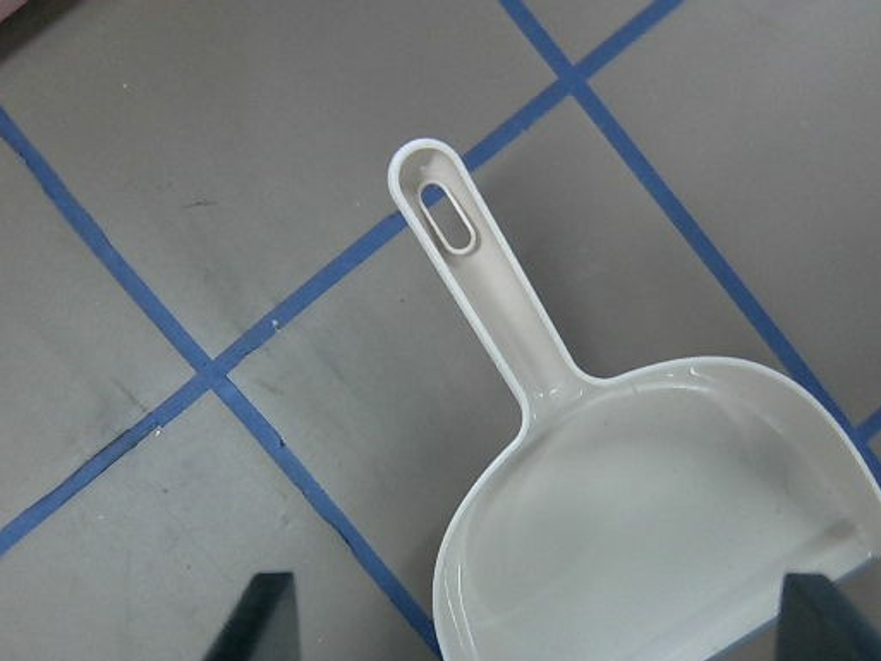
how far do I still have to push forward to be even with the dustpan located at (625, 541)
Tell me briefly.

About 25.0 cm, forward only.

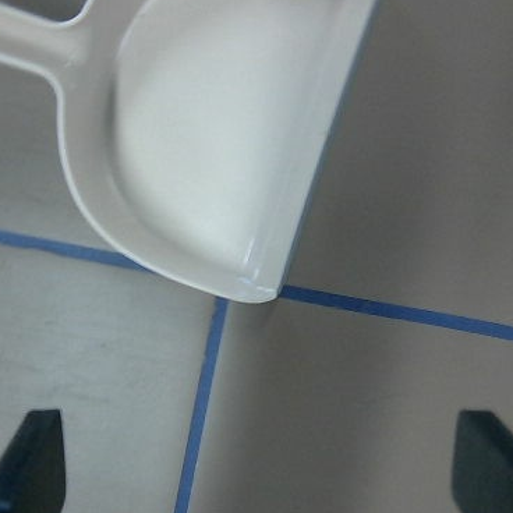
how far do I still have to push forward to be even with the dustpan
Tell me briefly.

About 30.1 cm, forward only.

